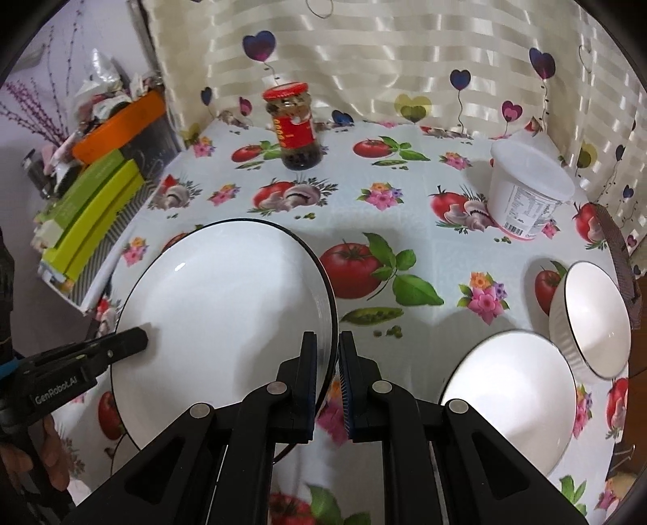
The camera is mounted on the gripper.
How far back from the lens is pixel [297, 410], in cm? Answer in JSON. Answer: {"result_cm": 7.1}
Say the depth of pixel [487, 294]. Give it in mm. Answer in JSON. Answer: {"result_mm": 211}
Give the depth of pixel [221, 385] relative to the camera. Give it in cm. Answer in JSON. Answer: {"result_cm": 14.7}
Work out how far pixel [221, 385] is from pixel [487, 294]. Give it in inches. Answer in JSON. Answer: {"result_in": 9.8}
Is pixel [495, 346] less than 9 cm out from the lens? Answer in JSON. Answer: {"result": false}
